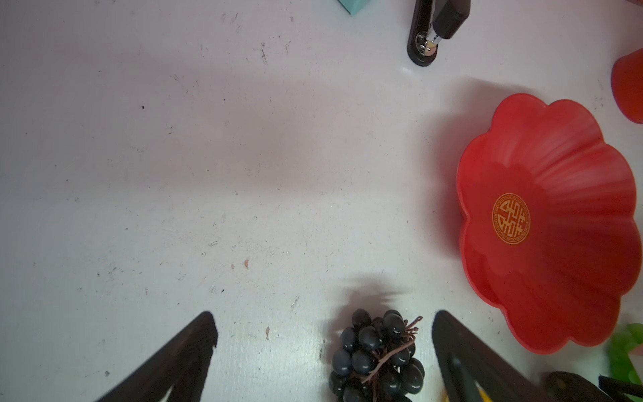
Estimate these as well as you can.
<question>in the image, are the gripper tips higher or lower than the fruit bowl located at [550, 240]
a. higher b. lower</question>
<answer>b</answer>
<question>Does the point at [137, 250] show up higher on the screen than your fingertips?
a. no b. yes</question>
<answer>b</answer>
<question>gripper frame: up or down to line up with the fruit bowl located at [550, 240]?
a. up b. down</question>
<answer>b</answer>
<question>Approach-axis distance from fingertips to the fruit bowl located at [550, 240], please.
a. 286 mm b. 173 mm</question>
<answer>b</answer>
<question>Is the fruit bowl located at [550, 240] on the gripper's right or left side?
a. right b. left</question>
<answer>a</answer>
